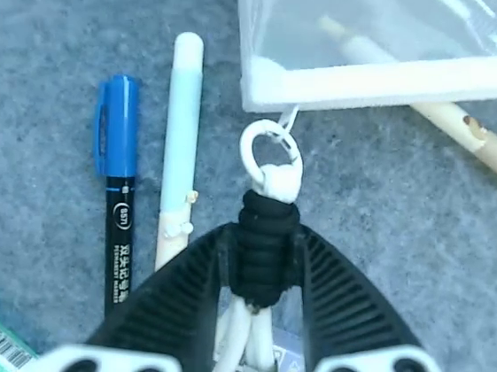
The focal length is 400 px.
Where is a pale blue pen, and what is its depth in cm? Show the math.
Position in the image: (179, 143)
Edges: (164, 150), (195, 152)
Apparent size = √((195 - 164)² + (152 - 150)²) = 31 px
Actual size ≈ 1.3 cm
Distance = focal length · actual size / apparent size = 400 · 1.3 / 31 = 16.8 cm
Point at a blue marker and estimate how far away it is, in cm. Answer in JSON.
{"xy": [117, 128], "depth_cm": 16.0}
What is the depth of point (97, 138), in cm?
16.1
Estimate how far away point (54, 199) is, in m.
0.173
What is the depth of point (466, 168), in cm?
16.0
